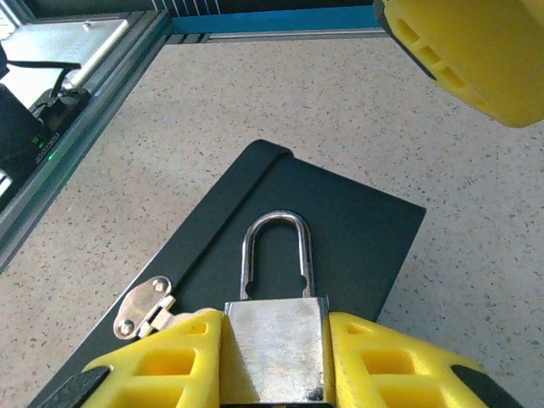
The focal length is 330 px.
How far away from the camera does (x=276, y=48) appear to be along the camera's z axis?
1.391 feet

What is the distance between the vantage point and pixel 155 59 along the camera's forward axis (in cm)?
45.8

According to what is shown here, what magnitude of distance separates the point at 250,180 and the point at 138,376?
0.083 m

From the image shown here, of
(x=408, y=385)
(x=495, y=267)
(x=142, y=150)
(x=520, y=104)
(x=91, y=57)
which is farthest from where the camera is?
(x=91, y=57)

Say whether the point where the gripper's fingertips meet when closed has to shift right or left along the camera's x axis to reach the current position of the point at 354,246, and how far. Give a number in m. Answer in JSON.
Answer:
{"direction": "right", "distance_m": 0.027}

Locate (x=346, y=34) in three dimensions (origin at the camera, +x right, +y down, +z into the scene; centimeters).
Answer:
(9.4, -22.2, 42.4)

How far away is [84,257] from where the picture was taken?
0.285m

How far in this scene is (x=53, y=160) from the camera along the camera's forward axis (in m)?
0.366

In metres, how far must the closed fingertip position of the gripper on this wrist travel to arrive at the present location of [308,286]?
0.018

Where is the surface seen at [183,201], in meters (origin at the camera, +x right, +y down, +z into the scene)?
(-0.082, -0.006, 0.303)

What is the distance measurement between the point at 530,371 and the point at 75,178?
406 millimetres

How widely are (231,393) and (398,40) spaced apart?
0.131 m

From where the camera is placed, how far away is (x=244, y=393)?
7.7cm

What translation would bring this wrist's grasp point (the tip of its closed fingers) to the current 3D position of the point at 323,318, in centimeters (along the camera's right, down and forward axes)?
(1.1, -0.6, -0.8)

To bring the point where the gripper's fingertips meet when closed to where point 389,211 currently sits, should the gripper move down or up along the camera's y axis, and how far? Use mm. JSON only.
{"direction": "up", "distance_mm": 33}

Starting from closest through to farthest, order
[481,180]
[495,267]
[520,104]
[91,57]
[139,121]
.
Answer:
[520,104] → [495,267] → [481,180] → [139,121] → [91,57]

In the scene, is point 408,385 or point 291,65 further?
point 291,65

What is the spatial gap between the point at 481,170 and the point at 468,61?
0.198 meters

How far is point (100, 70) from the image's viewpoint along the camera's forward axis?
466mm

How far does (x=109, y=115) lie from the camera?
1.346ft

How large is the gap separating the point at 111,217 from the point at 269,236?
9.35 inches

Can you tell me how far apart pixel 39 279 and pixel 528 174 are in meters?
0.409

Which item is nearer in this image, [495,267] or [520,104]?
[520,104]

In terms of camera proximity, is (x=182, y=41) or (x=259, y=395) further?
(x=182, y=41)

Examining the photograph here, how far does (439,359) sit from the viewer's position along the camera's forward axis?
6.4 cm

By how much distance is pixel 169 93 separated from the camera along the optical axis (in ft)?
1.332

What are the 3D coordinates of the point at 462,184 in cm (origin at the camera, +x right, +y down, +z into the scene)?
(15.2, -1.8, 26.5)
